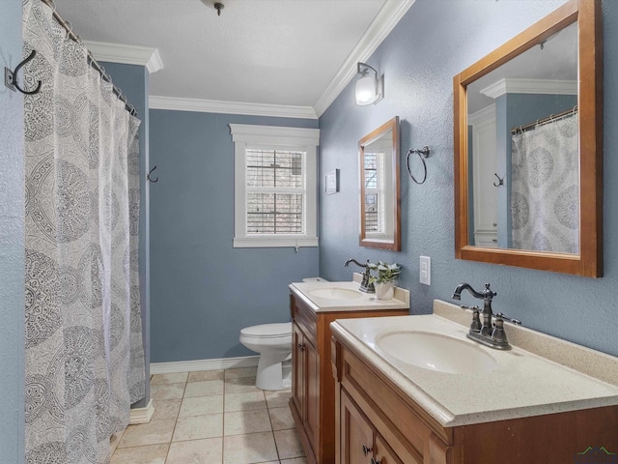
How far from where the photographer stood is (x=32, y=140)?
124 cm

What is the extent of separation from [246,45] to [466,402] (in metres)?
2.30

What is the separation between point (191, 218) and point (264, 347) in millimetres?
1328

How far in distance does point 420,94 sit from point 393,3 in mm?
549

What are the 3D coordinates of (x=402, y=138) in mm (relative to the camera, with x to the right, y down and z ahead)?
(483, -483, 1862)

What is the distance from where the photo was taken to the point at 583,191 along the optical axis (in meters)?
0.91

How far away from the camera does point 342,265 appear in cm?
282

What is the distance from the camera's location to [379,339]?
1.20m

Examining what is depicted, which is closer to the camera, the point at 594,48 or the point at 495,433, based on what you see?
the point at 495,433

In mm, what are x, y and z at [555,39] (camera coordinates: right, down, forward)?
(693, -541, 1008)

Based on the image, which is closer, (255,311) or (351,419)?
(351,419)

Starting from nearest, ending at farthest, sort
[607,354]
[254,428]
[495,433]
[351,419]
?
[495,433] < [607,354] < [351,419] < [254,428]

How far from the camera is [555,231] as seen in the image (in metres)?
1.00

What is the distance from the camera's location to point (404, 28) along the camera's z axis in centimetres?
183

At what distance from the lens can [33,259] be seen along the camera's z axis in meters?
1.21

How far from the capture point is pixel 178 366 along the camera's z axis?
10.6ft

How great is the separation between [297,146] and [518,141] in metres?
2.54

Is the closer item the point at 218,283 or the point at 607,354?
the point at 607,354

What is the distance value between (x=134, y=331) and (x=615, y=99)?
2.56 meters

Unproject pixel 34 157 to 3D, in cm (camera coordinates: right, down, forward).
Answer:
(-96, -26, 125)

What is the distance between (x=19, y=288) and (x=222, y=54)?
195 cm

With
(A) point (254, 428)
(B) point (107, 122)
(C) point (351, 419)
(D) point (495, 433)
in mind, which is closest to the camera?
(D) point (495, 433)

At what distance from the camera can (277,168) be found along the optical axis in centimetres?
352
